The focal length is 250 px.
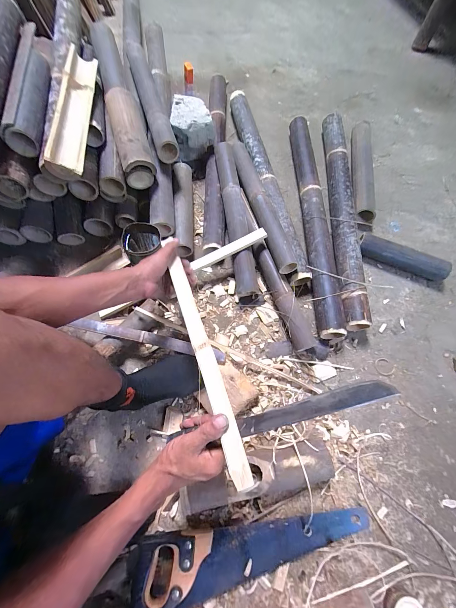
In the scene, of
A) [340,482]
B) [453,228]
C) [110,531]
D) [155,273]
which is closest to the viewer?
[110,531]

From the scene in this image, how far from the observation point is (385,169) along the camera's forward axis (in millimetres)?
879

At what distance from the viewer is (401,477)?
1.794ft

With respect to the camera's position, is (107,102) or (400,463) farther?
(107,102)

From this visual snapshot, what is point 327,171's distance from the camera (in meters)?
0.84

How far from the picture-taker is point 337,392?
318 mm

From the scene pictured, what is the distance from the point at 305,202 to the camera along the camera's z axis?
2.529ft

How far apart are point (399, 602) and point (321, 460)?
0.873ft

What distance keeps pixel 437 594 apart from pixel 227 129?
4.798ft

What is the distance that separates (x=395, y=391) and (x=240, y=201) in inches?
24.16

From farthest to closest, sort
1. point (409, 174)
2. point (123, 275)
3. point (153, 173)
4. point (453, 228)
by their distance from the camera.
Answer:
point (409, 174) → point (453, 228) → point (153, 173) → point (123, 275)

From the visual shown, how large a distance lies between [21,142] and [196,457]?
2.342 ft

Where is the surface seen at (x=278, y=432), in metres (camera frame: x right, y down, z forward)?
(0.111, 0.281, 0.550)

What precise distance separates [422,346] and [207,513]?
0.65 meters

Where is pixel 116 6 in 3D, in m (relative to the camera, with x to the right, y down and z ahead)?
(-0.571, -1.519, 1.281)

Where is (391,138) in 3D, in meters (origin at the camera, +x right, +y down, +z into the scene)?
(0.611, -0.619, 0.938)

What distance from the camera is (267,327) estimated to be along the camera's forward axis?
667 millimetres

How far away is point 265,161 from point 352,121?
0.41 metres

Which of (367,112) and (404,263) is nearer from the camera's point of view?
(404,263)

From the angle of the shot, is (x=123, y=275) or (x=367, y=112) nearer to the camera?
(x=123, y=275)

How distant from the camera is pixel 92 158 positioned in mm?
694

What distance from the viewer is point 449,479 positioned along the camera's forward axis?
1.790 ft

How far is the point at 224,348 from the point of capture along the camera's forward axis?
1.980 feet
